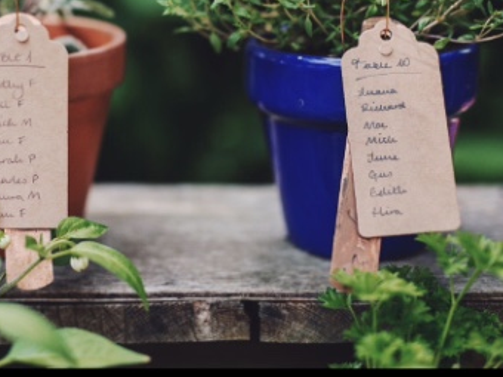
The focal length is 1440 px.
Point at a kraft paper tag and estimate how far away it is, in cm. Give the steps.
Pixel: (398, 135)
Edge pixels: (383, 19), (412, 234)
Span in the image = √((412 - 383)² + (234 - 19)²) = 217 px
Physical span ≈ 10.9 cm
Depth = focal length × physical span / span in the image = 1440 × 10.9 / 217 = 72.3 cm
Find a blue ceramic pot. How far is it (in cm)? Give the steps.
Pixel: (326, 133)
Edge pixels: (275, 178), (474, 45)
Span in the image = √((474 - 275)² + (178 - 45)²) = 239 px
Physical span ≈ 12.8 cm
Depth = focal length × physical span / span in the image = 1440 × 12.8 / 239 = 77.1 cm
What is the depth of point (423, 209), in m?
0.72
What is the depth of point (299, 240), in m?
0.81
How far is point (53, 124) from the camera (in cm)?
73.6
